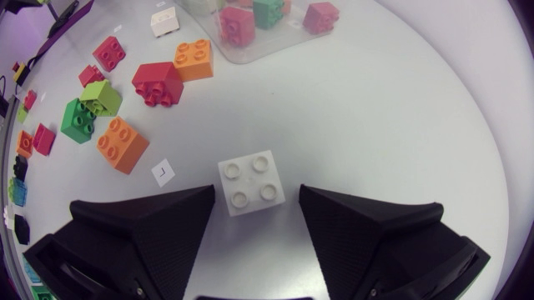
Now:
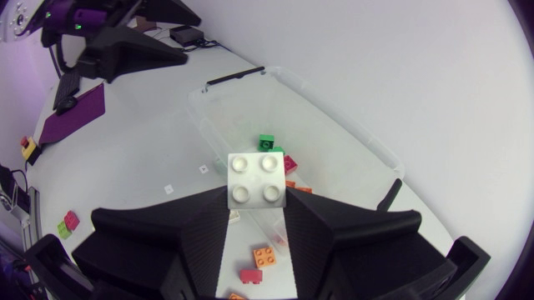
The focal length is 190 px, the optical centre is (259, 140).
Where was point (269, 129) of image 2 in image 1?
out of view
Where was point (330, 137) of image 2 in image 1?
out of view
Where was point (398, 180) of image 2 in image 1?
out of view
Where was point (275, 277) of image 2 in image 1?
[208, 97]
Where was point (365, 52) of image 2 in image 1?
out of view
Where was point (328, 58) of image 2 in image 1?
out of view
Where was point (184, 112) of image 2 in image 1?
out of view
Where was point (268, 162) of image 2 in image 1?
moved
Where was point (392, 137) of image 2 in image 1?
out of view
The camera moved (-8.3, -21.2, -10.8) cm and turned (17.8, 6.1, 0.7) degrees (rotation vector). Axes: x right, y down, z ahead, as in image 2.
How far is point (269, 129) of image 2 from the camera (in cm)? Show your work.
In image 1: out of view, so can't triangulate
Estimated depth ≈ 41.0 cm
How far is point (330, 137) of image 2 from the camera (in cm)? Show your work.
In image 1: out of view, so can't triangulate
Estimated depth ≈ 29.3 cm
